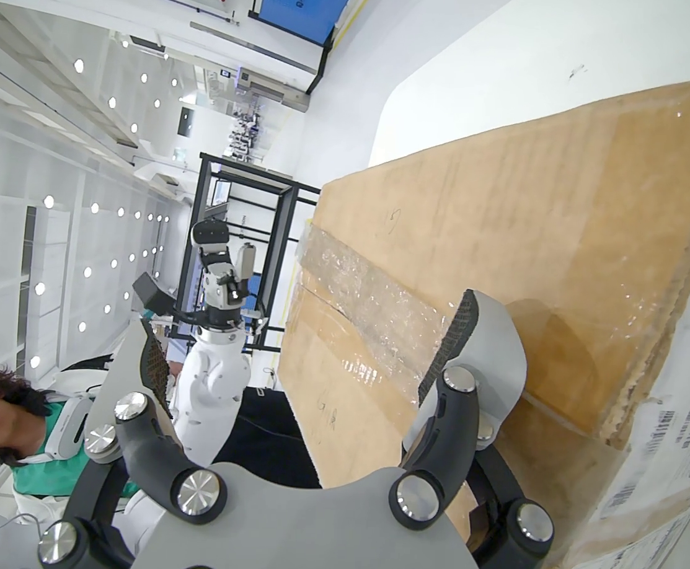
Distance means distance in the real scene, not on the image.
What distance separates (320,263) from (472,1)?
78.40 inches

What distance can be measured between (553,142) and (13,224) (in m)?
4.798

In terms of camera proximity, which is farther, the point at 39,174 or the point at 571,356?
the point at 39,174

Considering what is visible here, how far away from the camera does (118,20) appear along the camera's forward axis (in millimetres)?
2812

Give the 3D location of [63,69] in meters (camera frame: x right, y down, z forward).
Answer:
(-3.143, -2.440, 2.965)

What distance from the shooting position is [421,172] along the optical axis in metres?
0.183

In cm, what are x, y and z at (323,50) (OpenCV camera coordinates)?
(-30.7, -312.3, 400.9)

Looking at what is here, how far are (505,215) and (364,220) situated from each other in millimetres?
123

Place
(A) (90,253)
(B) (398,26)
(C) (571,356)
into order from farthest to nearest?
(A) (90,253) → (B) (398,26) → (C) (571,356)

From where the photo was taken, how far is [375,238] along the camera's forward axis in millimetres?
217

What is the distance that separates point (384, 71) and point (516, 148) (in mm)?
2764

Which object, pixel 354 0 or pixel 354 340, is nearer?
pixel 354 340

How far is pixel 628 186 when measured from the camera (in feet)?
0.294

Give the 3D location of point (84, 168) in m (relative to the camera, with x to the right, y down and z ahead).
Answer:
(-3.702, -1.645, 3.871)

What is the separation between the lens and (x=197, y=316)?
0.427m

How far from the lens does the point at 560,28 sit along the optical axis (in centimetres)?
28.0

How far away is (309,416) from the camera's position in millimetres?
255

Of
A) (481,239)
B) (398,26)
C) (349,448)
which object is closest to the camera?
(481,239)

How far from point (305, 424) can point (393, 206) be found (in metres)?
0.195

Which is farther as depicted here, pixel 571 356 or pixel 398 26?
pixel 398 26

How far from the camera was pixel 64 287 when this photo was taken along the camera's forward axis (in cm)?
383.9

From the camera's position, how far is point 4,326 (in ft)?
9.776

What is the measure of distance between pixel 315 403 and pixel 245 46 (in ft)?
14.986
